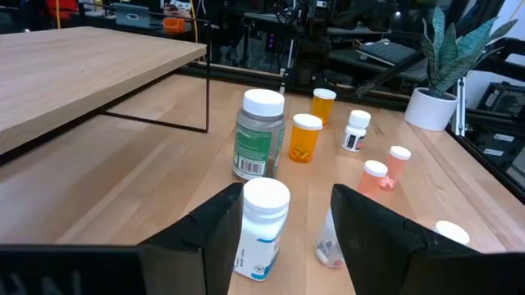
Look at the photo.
The in-plane displacement between the gripper axis and the white bottle seen at (262, 225) amounts to 1.2 cm to the left and 7.5 cm down.
